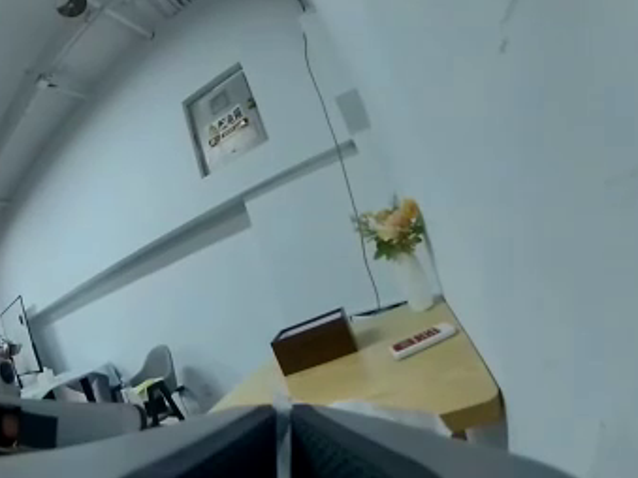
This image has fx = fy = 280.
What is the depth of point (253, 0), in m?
1.382
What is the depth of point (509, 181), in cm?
14.6
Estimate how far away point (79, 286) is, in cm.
227.5
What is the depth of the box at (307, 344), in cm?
71.8
